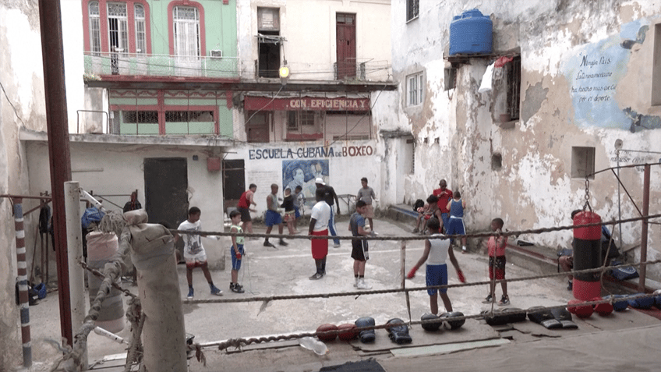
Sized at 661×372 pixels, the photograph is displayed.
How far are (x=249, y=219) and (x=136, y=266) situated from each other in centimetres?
934

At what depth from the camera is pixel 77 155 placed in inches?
385

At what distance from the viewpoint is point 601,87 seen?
891 centimetres

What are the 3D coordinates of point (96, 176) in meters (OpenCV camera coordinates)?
(-4.63, -0.19, 9.91)

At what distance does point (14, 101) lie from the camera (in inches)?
304

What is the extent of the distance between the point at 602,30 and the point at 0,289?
390 inches

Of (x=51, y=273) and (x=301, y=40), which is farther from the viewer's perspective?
(x=301, y=40)

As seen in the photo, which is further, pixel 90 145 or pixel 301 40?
pixel 301 40

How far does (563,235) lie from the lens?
388 inches

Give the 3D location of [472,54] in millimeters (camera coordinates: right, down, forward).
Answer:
(3347, -3099, 11789)

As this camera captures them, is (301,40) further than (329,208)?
Yes

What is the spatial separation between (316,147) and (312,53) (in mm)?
7061

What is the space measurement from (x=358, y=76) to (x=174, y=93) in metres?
8.30

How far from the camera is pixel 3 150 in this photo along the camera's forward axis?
590 cm

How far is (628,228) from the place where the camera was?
8.44 metres

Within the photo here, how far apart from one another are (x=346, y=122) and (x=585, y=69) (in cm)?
1338

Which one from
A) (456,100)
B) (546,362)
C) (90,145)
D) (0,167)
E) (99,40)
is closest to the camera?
(546,362)

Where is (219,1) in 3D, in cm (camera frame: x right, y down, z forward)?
(-472, -782, 2130)

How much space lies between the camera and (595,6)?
902cm

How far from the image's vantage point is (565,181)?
9938 mm

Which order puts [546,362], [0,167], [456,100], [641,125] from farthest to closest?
[456,100]
[641,125]
[0,167]
[546,362]

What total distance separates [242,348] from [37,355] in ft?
11.8

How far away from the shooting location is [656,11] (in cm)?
778
